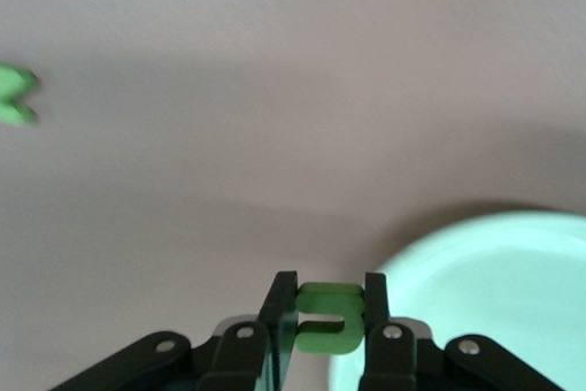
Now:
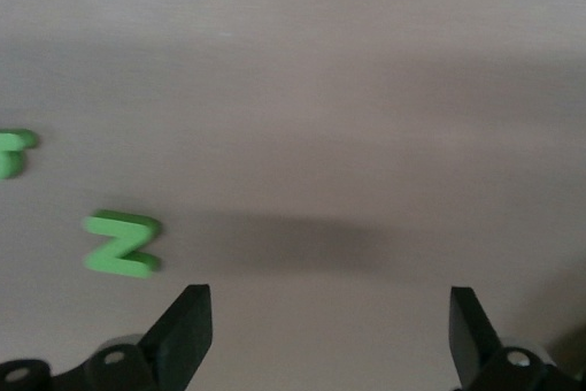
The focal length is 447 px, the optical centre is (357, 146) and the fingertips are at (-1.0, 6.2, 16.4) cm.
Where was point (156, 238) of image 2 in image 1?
[32, 90]
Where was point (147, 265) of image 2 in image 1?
[21, 114]
